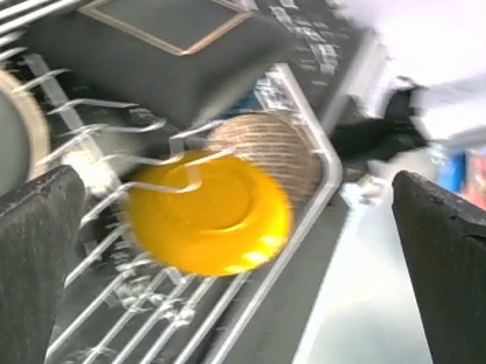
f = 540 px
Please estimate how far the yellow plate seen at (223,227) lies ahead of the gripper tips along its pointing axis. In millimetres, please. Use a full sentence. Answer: The yellow plate seen at (223,227) lies ahead of the gripper tips, along the gripper axis, by 135 mm.
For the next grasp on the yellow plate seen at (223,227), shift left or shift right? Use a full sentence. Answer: Relative to my fingers, the yellow plate seen at (223,227) is on my left.
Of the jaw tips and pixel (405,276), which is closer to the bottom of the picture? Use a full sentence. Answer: Pixel (405,276) is nearer the bottom of the picture than the jaw tips.
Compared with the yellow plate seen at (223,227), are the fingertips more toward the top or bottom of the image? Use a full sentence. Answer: The fingertips are closer to the top edge than the yellow plate seen at (223,227).
